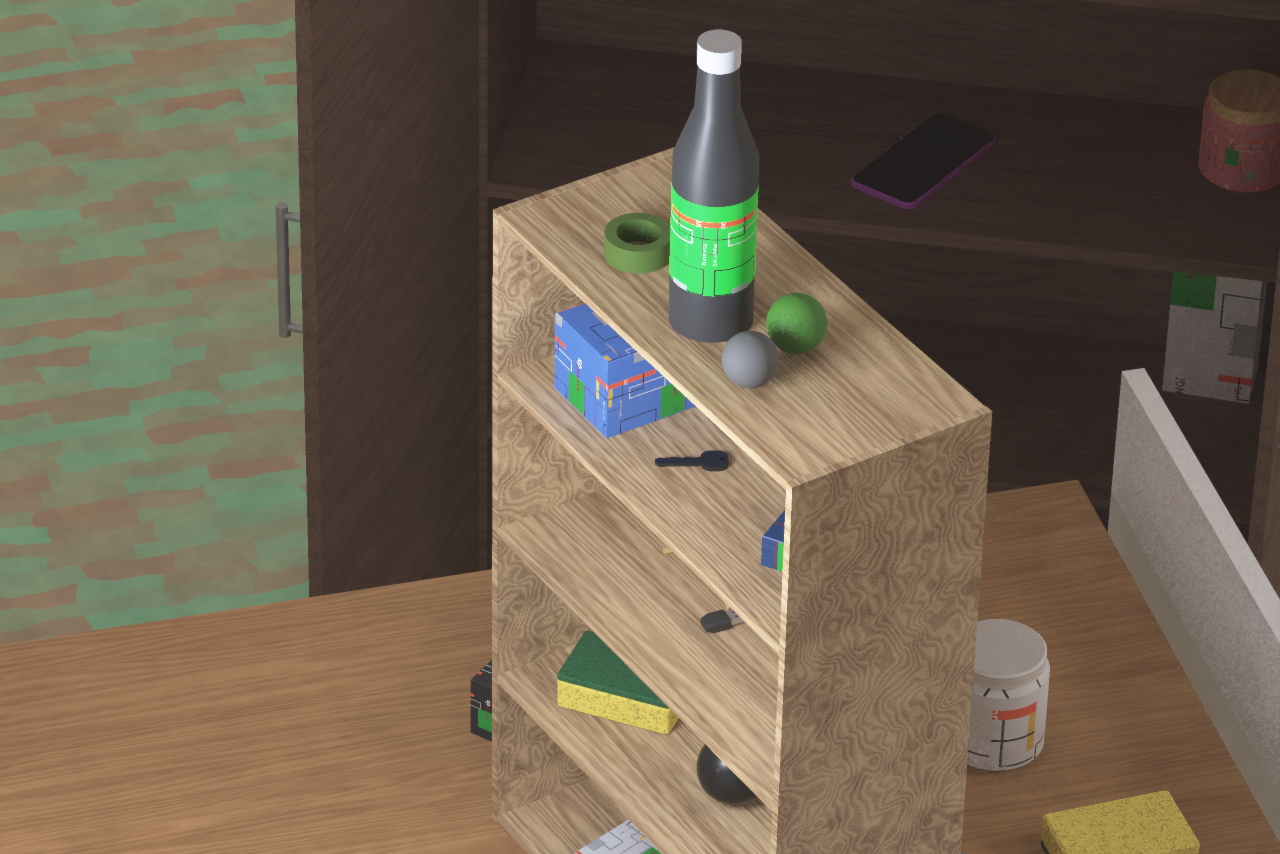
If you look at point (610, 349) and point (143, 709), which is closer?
point (610, 349)

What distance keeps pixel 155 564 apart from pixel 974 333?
916mm

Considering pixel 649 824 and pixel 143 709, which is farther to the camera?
pixel 143 709

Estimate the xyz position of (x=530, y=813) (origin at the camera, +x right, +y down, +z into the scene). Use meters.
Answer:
(-0.086, 0.305, 4.221)

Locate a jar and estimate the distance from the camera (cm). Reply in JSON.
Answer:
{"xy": [1007, 696], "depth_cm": 423.1}

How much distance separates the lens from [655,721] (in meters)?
4.07

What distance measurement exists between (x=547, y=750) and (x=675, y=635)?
29.9 centimetres

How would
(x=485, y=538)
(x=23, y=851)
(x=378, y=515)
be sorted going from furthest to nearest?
(x=485, y=538), (x=378, y=515), (x=23, y=851)

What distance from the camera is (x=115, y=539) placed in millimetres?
5765

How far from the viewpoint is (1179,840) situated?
13.685 feet

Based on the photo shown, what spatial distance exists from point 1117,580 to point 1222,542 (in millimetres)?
145

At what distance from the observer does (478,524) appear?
5.50 m

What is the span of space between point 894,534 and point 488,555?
1.86 metres

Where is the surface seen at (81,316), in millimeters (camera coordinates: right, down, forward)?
(-636, -126, 6094)

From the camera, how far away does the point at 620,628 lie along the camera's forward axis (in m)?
3.95

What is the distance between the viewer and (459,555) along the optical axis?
5.46m

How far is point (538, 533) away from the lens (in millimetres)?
4042

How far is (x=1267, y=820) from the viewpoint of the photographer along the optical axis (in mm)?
4352

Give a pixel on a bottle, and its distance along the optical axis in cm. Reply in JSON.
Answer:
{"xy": [714, 202], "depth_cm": 368.1}
